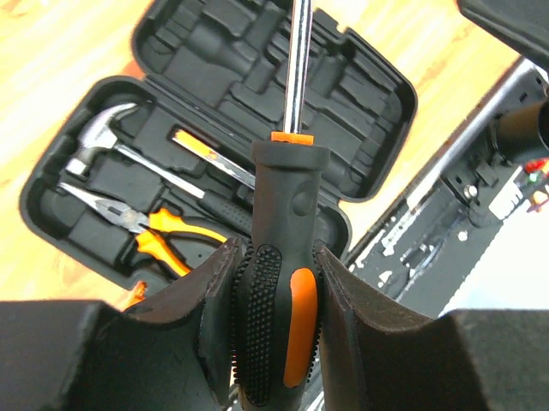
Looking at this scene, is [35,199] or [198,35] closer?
[35,199]

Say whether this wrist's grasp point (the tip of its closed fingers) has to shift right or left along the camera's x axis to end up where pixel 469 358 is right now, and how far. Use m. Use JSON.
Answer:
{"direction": "right", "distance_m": 0.019}

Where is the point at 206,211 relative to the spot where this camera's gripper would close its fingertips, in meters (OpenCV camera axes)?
(-0.063, -0.016, 0.143)

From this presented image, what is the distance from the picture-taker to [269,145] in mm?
94

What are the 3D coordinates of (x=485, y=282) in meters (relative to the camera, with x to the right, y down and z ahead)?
(0.243, 0.087, 0.392)

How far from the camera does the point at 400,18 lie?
0.373 m

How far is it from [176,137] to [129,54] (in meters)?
0.095

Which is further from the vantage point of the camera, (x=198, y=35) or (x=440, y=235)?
(x=440, y=235)

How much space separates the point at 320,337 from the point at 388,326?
2.20 inches

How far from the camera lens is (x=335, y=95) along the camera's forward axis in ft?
1.066

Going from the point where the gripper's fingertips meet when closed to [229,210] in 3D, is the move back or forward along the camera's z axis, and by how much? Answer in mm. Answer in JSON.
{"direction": "forward", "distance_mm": 142}

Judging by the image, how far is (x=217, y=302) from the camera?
0.086 metres

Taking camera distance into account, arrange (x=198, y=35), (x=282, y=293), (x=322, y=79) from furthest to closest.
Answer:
(x=322, y=79) → (x=198, y=35) → (x=282, y=293)

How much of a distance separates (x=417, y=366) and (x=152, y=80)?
0.938 ft

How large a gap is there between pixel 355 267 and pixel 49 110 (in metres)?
0.316

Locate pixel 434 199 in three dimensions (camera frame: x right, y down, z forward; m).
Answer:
(0.174, -0.010, 0.376)

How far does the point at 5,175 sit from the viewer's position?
26.8cm

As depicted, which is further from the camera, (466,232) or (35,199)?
(466,232)

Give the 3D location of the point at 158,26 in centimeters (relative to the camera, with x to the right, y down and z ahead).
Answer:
(-10.5, -15.8, 28.7)

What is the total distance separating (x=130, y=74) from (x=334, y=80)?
0.190 m

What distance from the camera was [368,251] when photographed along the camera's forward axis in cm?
35.2

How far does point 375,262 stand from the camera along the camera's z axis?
1.160 feet

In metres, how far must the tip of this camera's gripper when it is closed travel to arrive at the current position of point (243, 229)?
0.148

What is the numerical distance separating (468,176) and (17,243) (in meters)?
0.450

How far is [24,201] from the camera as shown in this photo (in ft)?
0.794

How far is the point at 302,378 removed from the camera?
4.16 inches

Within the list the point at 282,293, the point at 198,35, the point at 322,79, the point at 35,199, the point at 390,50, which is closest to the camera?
the point at 282,293
